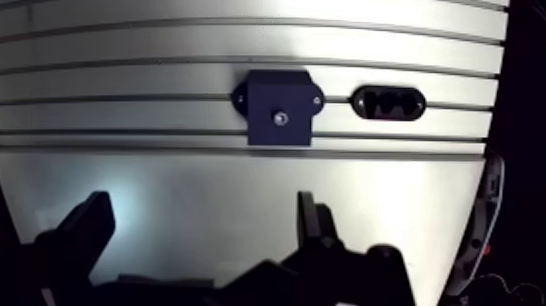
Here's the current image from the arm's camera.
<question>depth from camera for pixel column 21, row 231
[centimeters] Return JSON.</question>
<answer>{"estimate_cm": 58.2}</answer>
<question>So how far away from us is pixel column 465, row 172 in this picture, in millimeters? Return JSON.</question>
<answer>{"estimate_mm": 530}</answer>
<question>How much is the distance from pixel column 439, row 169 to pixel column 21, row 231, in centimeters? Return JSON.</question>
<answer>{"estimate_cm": 71.8}</answer>
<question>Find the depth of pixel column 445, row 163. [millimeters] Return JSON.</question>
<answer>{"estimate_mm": 525}</answer>
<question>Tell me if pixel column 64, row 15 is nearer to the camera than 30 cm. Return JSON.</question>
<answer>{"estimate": false}</answer>
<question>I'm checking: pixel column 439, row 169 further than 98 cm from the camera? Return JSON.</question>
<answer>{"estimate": false}</answer>
